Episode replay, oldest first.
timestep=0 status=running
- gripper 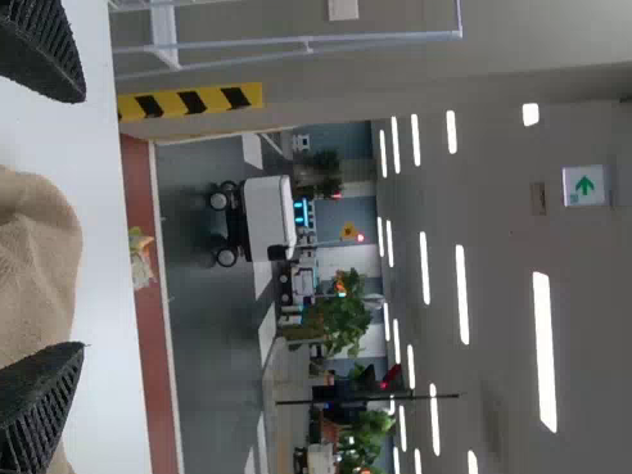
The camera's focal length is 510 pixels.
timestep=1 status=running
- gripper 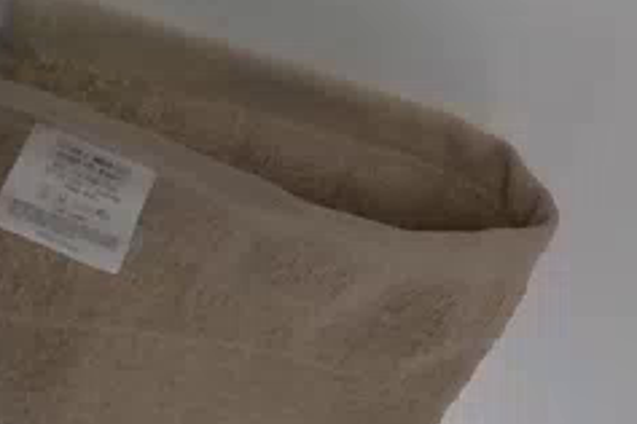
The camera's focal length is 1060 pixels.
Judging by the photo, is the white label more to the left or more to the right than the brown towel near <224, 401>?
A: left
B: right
A: left
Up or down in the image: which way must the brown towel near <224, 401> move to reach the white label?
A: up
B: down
A: up
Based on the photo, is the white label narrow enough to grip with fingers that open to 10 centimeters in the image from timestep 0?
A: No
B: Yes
A: No
